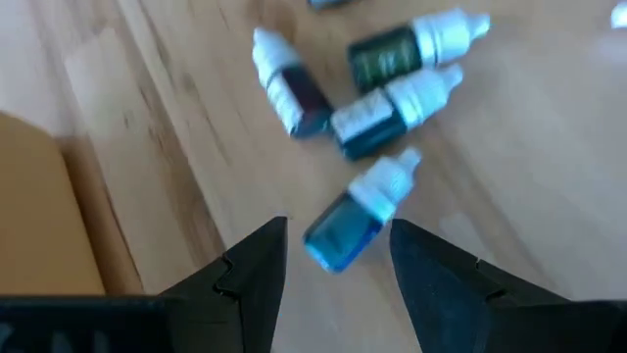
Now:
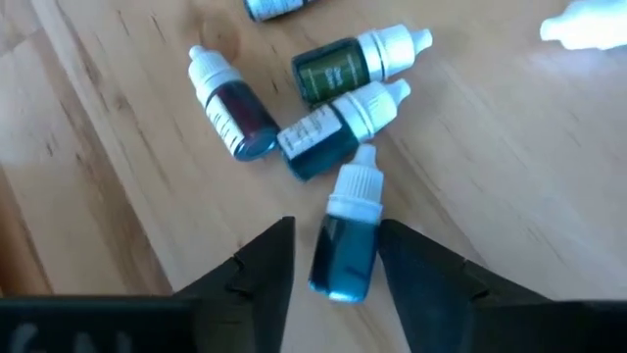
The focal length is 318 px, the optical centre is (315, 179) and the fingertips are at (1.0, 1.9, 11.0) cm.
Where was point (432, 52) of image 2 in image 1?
[488, 37]
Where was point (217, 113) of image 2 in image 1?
[277, 92]
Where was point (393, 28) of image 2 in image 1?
[449, 17]
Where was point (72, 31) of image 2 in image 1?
[148, 17]
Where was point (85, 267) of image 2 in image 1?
[157, 231]
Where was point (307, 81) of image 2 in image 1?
[361, 67]
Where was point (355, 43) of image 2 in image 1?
[410, 31]
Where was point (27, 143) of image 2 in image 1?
[109, 118]
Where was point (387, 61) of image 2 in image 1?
[441, 49]
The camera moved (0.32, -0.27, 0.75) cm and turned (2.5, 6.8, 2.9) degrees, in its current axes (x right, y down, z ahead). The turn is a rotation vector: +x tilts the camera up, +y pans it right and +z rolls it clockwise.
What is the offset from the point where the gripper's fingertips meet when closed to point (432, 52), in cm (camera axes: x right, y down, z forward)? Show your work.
Same point in image 1: (488, 37)
Lens distortion: small
Without the rotation = (488, 37) rotated by (-2.5, -6.8, -2.9) degrees = (433, 53)
Disparity in x = 433 - 432 = 1 px, too small to triangulate
Depth by eye ≈ 10.8 cm
Right of the camera = (x - centre x) · depth / focal length = (432 - 315) · 10.8 / 318 = 4.0 cm
Down from the camera = (y - centre y) · depth / focal length = (52 - 179) · 10.8 / 318 = -4.3 cm
From the fingertips = (right, down, depth) - fingertips = (4.0, -4.3, 10.8) - (1.0, 1.9, 11.0) = (3.0, -6.2, -0.2) cm
If I closed now, would that point be between the fingertips? no
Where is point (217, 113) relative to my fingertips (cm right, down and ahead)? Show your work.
Same point in image 1: (277, 92)
Lens distortion: small
Without the rotation = (277, 92) rotated by (-2.5, -6.8, -2.9) degrees = (235, 108)
Disparity in x = 235 - 217 = 18 px
Pixels from centre = 235 - 315 = -80 px
Depth = (focal length · move right - pixels from centre · move ahead) / disparity = (318 · 0.32 - (-80) · 0.75) / 18 = (101.76 - (-60)) / 18 = 161.76 / 18 = 9.0 cm
Right of the camera = (x - centre x) · depth / focal length = (217 - 315) · 9.0 / 318 = -2.8 cm
Down from the camera = (y - centre y) · depth / focal length = (113 - 179) · 9.0 / 318 = -1.9 cm
From the fingertips = (right, down, depth) - fingertips = (-2.8, -1.9, 9.0) - (1.0, 1.9, 11.0) = (-3.8, -3.8, -2.0) cm
If I closed now, would that point be between the fingertips? no
